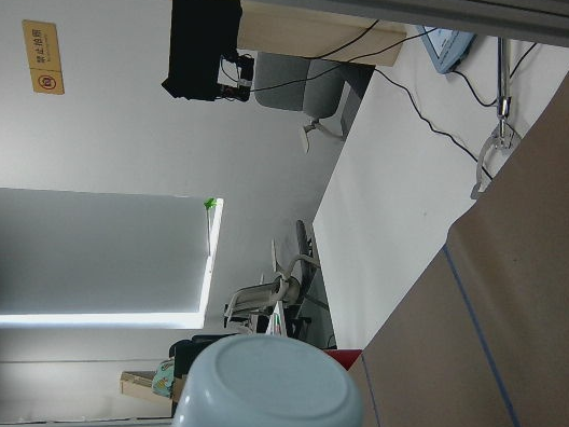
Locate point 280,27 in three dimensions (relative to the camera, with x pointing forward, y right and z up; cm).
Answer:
(114.6, -0.9, 42.4)

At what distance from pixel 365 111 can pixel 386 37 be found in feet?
0.827

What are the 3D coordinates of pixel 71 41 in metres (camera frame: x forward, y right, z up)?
(2.446, -1.048, 0.847)

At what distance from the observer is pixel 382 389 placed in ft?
3.283

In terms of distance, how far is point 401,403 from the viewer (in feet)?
3.033

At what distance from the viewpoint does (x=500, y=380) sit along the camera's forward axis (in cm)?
66.6

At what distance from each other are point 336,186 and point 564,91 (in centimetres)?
104.3

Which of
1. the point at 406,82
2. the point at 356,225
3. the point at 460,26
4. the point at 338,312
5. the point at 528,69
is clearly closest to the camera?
the point at 460,26

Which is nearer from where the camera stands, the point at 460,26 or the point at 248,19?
the point at 460,26

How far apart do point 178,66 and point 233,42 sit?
0.474 ft

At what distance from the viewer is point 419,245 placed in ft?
3.576

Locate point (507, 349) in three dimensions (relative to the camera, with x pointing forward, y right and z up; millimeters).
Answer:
(655, 291, -179)

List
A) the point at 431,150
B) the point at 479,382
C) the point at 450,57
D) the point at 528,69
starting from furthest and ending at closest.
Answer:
the point at 431,150
the point at 450,57
the point at 528,69
the point at 479,382

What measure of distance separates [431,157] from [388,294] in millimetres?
360

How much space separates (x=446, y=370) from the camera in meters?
0.787

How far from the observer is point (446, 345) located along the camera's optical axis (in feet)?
2.593

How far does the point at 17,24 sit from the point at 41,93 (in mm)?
388

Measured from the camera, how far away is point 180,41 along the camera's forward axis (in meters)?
1.135

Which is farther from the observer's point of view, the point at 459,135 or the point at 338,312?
the point at 338,312

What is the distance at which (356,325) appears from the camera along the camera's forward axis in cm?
139.9

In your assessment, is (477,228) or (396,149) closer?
(477,228)

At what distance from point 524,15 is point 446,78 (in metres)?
0.557

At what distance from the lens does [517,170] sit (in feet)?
2.141
